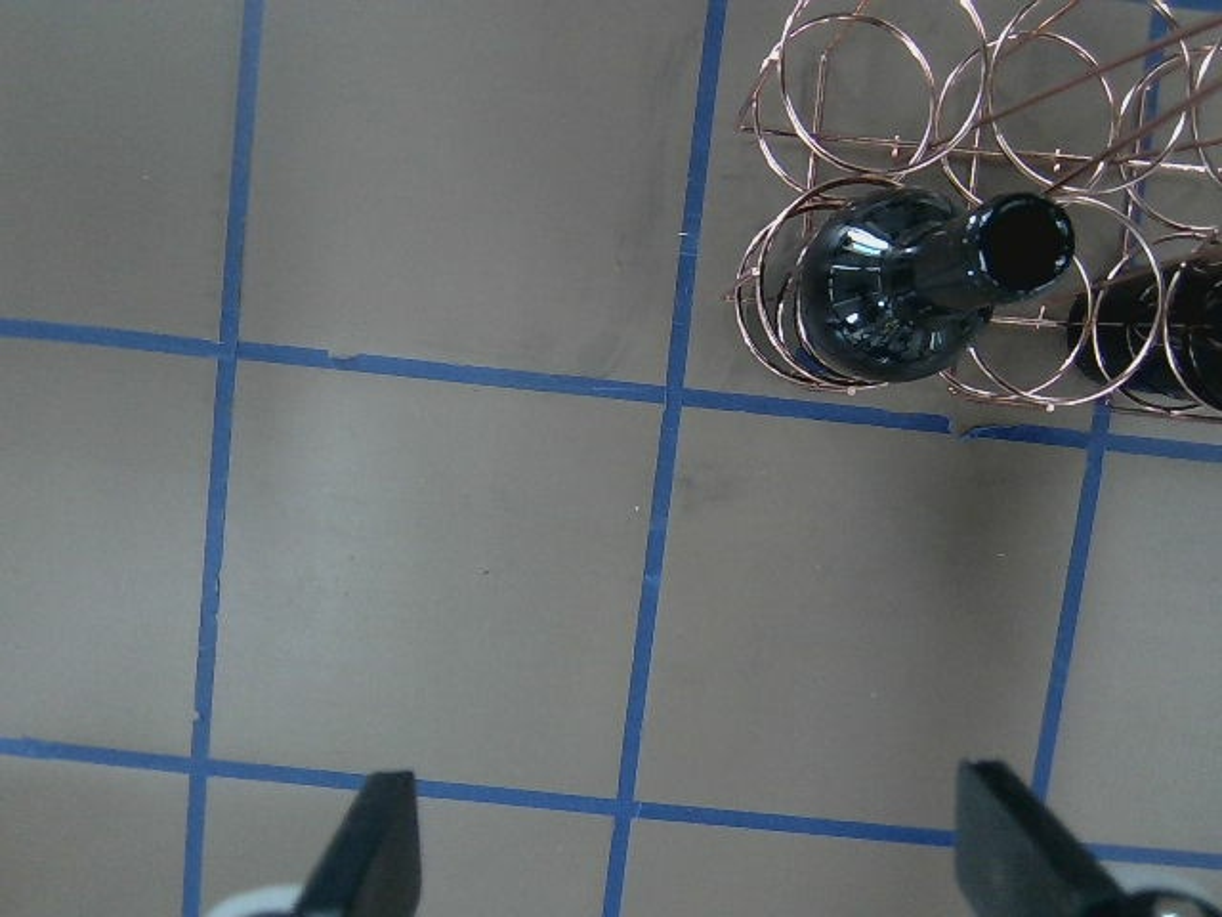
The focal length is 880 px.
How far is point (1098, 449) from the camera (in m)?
0.491
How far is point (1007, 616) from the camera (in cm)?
50.1
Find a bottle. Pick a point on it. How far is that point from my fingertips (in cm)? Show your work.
Where the fingertips would meet: pixel (682, 784), depth: about 16.0 cm
Bottle: pixel (905, 276), depth: about 29.1 cm
Forward = object depth - fingertip depth = 29.1 - 16.0 = 13.1 cm
Right of the fingertips: about 8.3 cm
Down from the fingertips: about -11.8 cm
Straight-line distance = sqrt(forward^2 + right^2 + down^2) = sqrt(13.1^2 + 8.3^2 + (-11.8)^2) = 19.5 cm
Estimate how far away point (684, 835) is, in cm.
51.2
